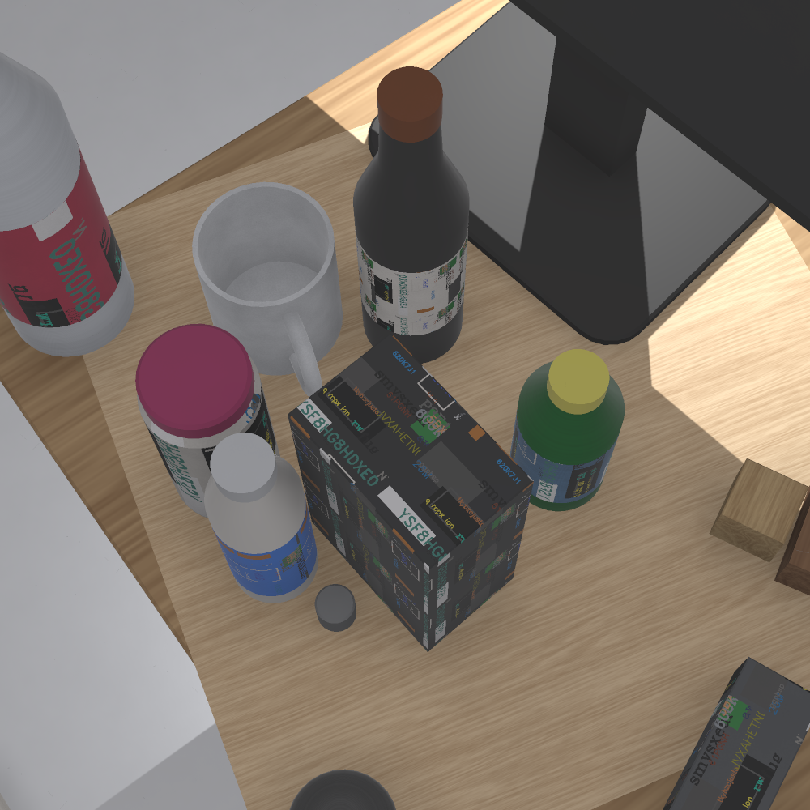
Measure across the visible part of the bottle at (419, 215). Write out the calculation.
Real size ≈ 5.8 cm
Edge pixels: (354, 215), (468, 215)
Apparent size = 468 - 354 = 114 px
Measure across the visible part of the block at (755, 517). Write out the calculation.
Real size ≈ 4.8 cm
Edge pixels: (741, 548), (777, 472)
Apparent size = √((777 - 741)² + (548 - 472)²) = 84 px
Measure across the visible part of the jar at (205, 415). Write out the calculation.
Real size ≈ 6.0 cm
Edge pixels: (153, 440), (262, 389)
Apparent size = √((262 - 153)² + (440 - 389)²) = 120 px
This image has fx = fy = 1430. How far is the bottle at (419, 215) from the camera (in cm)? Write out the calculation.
Distance = focal length × real size / apparent size = 1430 × 5.8 / 114 = 72.8 cm
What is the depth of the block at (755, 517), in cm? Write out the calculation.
Distance = focal length × real size / apparent size = 1430 × 4.8 / 84 = 81.7 cm
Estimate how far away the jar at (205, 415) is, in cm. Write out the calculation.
Distance = focal length × real size / apparent size = 1430 × 6.0 / 120 = 71.5 cm
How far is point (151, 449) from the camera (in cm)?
82.9
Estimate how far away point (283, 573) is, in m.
0.746
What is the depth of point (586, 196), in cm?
88.1
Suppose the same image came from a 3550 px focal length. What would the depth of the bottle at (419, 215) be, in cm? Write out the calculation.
Distance = focal length × real size / apparent size = 3550 × 5.8 / 114 = 180.6 cm
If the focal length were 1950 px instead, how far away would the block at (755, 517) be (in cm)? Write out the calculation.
Distance = focal length × real size / apparent size = 1950 × 4.8 / 84 = 111.4 cm
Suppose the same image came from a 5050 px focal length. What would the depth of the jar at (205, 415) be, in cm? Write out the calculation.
Distance = focal length × real size / apparent size = 5050 × 6.0 / 120 = 252.5 cm
